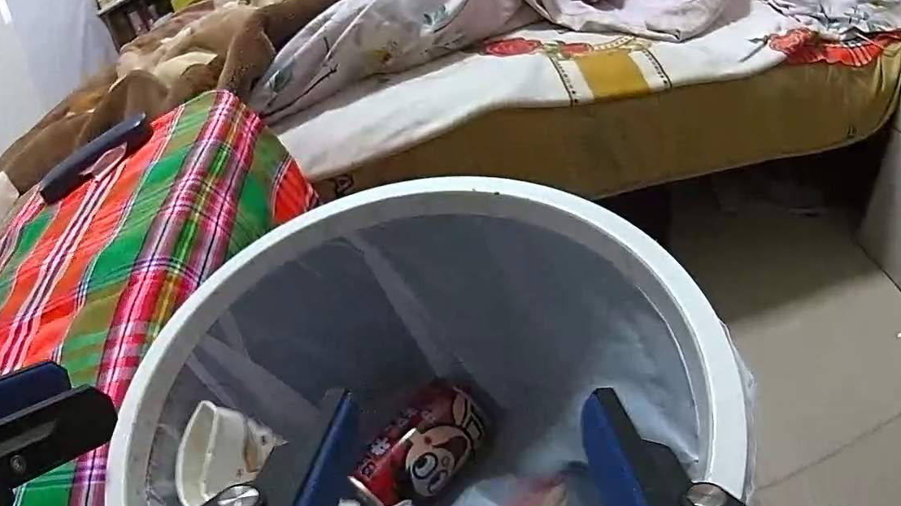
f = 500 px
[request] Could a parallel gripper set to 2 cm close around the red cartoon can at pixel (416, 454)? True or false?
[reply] False.
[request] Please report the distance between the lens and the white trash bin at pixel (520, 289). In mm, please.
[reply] 242
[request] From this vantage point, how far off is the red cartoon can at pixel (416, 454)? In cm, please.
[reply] 26.6
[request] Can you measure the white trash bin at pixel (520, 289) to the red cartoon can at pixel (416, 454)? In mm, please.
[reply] 109
